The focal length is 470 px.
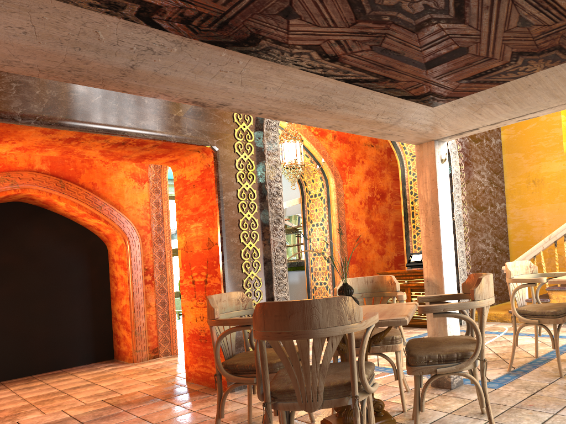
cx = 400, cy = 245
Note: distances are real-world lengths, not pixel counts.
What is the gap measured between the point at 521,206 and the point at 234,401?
6889 millimetres

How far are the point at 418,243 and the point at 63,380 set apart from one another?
5871 millimetres

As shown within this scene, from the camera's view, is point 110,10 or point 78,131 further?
point 78,131

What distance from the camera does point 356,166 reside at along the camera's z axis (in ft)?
36.8

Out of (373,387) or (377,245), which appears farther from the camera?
(377,245)

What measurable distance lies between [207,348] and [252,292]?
0.84 metres

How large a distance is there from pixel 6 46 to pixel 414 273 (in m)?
6.83

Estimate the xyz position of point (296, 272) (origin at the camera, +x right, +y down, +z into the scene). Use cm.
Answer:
(-265, 71, 1254)

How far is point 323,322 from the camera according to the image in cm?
258

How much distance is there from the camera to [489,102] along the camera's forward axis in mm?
3739

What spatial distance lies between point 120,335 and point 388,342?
5.71 metres

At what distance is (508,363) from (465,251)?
3.50m

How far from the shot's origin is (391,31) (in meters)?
2.50

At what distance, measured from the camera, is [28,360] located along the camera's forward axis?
7050mm

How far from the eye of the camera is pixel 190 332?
575cm

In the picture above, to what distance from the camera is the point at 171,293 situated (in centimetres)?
779

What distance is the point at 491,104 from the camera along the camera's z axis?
148 inches

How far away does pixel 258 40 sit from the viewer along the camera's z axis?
2.47 m

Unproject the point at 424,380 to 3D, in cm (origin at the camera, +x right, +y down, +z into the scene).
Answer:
(32, 144, 501)

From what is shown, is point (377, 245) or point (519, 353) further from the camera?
point (377, 245)

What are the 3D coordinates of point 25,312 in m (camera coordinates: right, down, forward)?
(-5.54, 1.00, 7.06)

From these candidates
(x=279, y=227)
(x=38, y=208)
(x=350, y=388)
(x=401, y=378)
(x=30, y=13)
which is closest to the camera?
(x=30, y=13)

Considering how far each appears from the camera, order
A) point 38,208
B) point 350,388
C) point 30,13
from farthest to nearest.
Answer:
point 38,208 > point 350,388 > point 30,13
